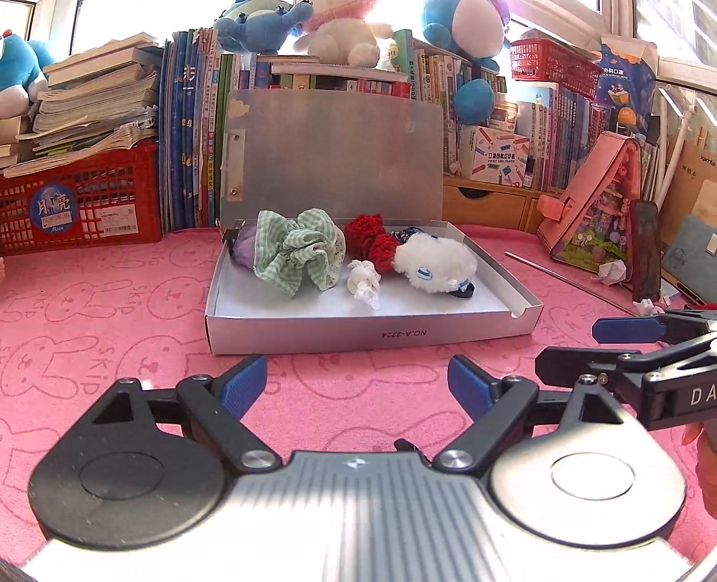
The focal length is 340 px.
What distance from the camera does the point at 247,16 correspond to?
0.37 meters

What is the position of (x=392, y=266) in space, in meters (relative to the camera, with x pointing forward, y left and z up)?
(0.353, -0.036, 0.016)

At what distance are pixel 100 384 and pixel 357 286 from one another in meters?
0.23

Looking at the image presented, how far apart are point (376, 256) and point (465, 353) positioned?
14.5 centimetres

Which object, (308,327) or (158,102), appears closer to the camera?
(308,327)

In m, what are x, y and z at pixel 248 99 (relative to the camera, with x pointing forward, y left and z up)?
(0.390, 0.148, 0.248)

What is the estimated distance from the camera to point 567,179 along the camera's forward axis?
1.980ft

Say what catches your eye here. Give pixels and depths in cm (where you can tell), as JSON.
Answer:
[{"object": "red knitted scrunchie", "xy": [372, 235], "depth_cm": 37.9}, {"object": "red crate", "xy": [76, 206], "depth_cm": 34.7}, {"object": "green checked scrunchie", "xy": [298, 253], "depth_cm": 30.2}, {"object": "pink toy house", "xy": [596, 215], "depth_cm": 44.4}, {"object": "white fluffy scrunchie", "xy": [435, 264], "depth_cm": 32.0}, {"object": "small white cloth tie", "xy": [365, 282]}]

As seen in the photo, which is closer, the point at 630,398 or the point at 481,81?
the point at 630,398

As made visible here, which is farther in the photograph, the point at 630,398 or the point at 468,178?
the point at 468,178

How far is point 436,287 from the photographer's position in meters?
0.33

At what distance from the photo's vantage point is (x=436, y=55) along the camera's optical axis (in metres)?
0.47

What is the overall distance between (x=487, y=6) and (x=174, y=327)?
0.69 metres

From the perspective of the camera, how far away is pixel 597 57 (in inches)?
18.41

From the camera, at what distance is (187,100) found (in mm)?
351

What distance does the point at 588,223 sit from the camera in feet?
1.49

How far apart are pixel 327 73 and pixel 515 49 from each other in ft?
1.47

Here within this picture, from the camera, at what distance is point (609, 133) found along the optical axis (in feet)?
1.38
